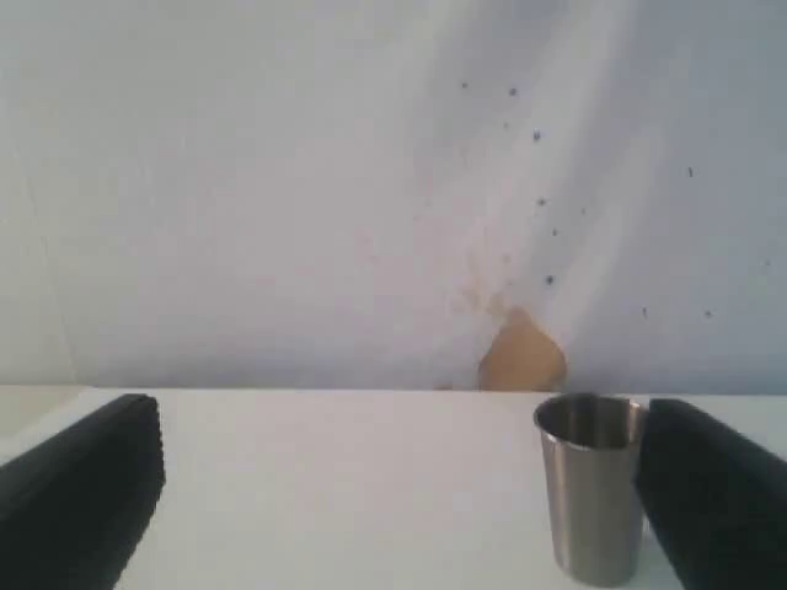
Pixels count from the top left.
Measured sideways from the fingers, the position of the steel tumbler at (590, 498) is 13.7 centimeters to the right.
Pointing the TCP at the steel tumbler at (590, 498) means moving it in the image down.
